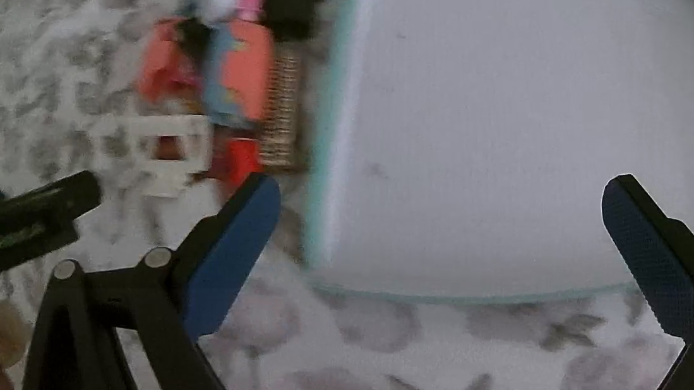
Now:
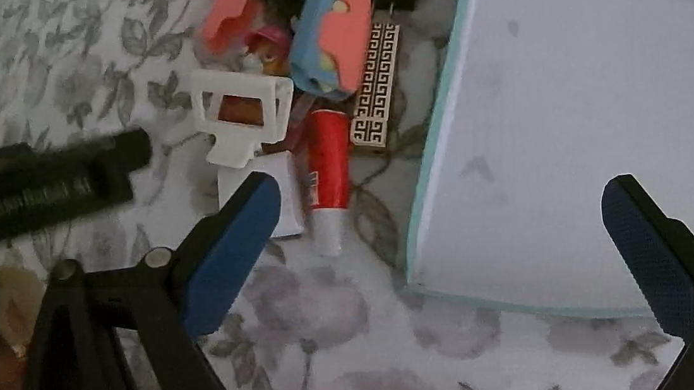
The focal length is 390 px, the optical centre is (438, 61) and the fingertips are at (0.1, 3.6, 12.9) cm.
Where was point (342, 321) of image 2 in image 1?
[277, 326]
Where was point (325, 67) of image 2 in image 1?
[230, 101]
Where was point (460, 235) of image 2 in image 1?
[367, 236]
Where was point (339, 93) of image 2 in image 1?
[247, 122]
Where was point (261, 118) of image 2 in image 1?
[186, 153]
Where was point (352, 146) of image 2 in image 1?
[263, 167]
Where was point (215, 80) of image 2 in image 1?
[148, 125]
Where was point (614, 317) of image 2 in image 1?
[535, 301]
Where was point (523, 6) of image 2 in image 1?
[413, 16]
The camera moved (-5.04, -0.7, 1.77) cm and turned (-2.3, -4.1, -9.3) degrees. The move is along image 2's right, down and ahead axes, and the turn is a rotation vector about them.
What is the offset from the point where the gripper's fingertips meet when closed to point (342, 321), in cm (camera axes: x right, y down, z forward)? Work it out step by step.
Match in image 1: (277, 326)
Lens distortion: too large to triangulate
Depth by eye ≈ 16.0 cm
Right of the camera ≈ -4.8 cm
Down from the camera ≈ 13.1 cm
Offset = (right, down, depth) − fingertips = (-4.8, 13.1, 16.0) − (0.1, 3.6, 12.9) = (-4.9, 9.5, 3.1) cm
Between the fingers? no
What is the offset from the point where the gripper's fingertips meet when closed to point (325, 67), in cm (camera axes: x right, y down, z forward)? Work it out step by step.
Match in image 1: (230, 101)
Lens distortion: too large to triangulate
Depth by eye ≈ 19.8 cm
Right of the camera ≈ -5.9 cm
Down from the camera ≈ 0.3 cm
Offset = (right, down, depth) − fingertips = (-5.9, 0.3, 19.8) − (0.1, 3.6, 12.9) = (-6.0, -3.3, 6.9) cm
Between the fingers? no
